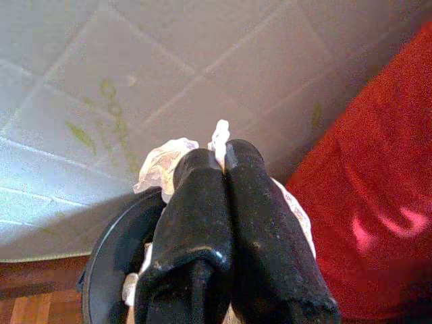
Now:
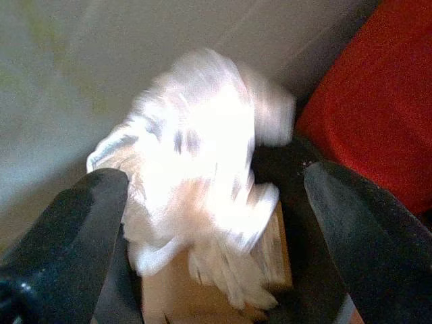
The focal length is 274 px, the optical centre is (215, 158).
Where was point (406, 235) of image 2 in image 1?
on the gripper
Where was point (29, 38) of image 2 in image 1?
[119, 126]
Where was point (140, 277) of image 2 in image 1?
[127, 307]
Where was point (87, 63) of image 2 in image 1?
[141, 142]
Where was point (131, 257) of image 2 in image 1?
[125, 288]
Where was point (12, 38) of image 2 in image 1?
[111, 125]
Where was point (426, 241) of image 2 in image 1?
on the gripper
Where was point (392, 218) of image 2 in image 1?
on the gripper
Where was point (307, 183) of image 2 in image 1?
on the gripper
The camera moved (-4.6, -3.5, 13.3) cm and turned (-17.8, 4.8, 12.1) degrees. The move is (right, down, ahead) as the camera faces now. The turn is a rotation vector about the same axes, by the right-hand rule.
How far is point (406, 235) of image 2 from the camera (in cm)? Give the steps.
In image 1: it moves with the camera, so can't triangulate
Depth by eye ≈ 6.1 cm
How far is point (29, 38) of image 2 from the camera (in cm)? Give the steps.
In image 1: (119, 126)
Lens distortion: small
Without the rotation = (119, 126) rotated by (17.8, -4.8, -12.1) degrees = (69, 58)
Disparity in x = 69 − 29 = 40 px
Pixels from centre = 69 − 215 = -146 px
Depth = (focal length × move right − pixels from centre × move ahead) ÷ disparity = (274 × (-4.6) − (-146) × 13.3) ÷ 40 = (-1260.4 − (-1941.8)) ÷ 40 = 681.4 ÷ 40 = 17.0 cm
